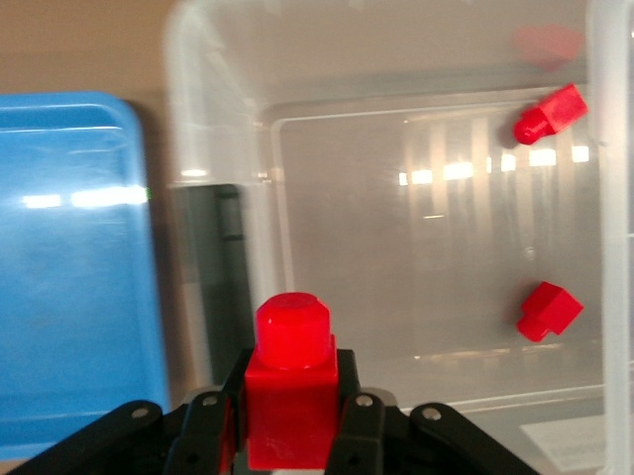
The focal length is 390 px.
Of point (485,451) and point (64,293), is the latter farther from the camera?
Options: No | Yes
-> Yes
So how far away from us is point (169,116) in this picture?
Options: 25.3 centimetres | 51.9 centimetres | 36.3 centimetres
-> 36.3 centimetres
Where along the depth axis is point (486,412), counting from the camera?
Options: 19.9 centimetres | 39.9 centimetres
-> 39.9 centimetres
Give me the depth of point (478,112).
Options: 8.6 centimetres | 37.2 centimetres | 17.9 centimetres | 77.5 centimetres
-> 37.2 centimetres
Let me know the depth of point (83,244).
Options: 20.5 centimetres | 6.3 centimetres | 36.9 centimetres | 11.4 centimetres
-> 36.9 centimetres
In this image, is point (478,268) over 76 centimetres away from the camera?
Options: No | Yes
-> No
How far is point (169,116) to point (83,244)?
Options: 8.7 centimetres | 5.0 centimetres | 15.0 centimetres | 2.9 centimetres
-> 15.0 centimetres
